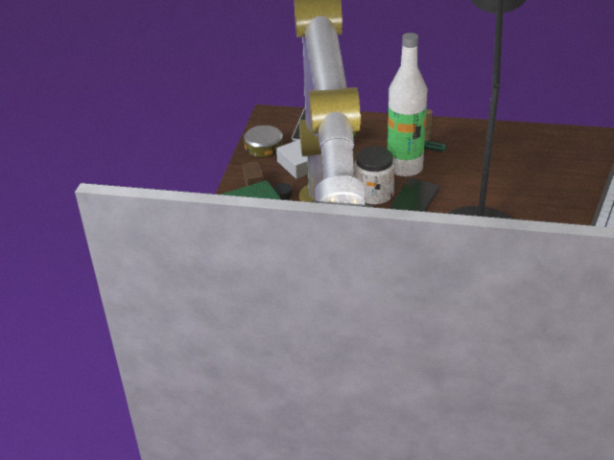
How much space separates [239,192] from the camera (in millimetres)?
1758

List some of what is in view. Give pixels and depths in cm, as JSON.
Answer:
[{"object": "cap", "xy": [283, 191], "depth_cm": 178.7}, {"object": "phone", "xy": [415, 195], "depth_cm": 177.5}]

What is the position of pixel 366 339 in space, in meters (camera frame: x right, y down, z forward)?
(0.084, 0.157, 1.254)

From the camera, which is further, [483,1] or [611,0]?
[611,0]

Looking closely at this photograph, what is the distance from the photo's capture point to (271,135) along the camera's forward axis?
192.2 cm

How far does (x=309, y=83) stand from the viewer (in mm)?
1554

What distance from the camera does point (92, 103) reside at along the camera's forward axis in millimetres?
4024

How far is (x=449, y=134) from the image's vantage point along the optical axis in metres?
1.964

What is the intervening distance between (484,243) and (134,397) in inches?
25.81

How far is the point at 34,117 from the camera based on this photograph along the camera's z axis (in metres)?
3.942

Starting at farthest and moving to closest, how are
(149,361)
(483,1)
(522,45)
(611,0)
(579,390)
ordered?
1. (611,0)
2. (522,45)
3. (483,1)
4. (149,361)
5. (579,390)

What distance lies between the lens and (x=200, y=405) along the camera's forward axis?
141.9 centimetres

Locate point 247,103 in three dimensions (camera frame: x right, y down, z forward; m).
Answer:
(-0.266, -0.569, 3.966)

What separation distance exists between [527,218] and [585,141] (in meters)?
0.323

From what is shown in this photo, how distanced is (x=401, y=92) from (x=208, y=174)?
6.235ft

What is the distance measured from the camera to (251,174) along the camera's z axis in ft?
5.897

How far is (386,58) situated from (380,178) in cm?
264.3

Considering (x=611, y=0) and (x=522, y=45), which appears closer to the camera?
(x=522, y=45)
